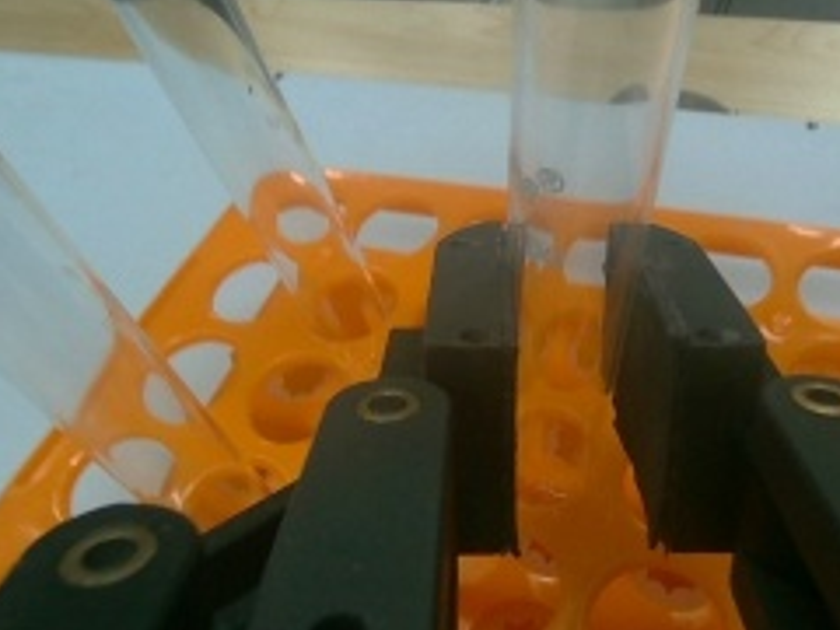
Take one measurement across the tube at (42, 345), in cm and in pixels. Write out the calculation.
Physical size ≈ 1.5 cm
Edge pixels: (10, 380), (101, 283)
Size in pixels = √((101 − 10)² + (380 − 283)²) = 133 px
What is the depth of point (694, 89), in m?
0.302
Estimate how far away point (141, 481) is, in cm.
9.5
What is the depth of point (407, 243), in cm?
16.2
